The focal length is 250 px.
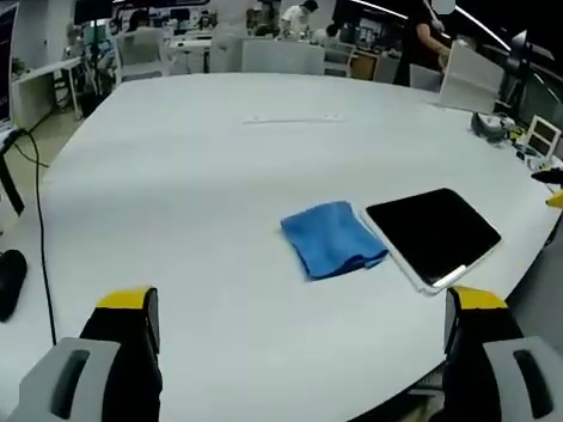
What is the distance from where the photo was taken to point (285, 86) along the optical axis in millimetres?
943

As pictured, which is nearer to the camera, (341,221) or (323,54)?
(341,221)

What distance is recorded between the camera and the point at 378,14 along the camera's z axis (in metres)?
3.617

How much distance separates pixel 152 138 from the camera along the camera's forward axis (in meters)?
0.516

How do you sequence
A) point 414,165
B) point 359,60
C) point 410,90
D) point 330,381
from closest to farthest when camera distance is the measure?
point 330,381 < point 414,165 < point 410,90 < point 359,60

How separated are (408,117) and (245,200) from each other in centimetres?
74.3

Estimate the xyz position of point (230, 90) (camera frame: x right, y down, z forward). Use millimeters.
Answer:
(-198, -446, 858)

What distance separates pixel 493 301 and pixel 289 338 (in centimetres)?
18.1

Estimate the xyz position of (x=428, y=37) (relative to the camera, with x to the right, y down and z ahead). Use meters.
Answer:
(1.079, -1.266, 1.309)

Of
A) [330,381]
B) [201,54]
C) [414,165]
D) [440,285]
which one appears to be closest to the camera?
[330,381]

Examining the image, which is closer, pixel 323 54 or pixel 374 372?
pixel 374 372

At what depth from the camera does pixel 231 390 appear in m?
0.175

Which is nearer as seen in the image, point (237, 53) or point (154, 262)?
point (154, 262)

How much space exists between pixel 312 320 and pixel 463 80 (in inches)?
59.69

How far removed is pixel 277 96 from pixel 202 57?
76.09 inches

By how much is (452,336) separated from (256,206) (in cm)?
30.7

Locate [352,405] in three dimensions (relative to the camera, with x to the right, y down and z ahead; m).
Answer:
(0.057, 0.172, 0.166)

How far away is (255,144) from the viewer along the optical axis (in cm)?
51.5

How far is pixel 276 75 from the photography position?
3.678 ft

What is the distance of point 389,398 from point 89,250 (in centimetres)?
38.0

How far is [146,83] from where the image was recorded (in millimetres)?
972

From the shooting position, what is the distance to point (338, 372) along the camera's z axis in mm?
192

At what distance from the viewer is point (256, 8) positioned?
6.437ft
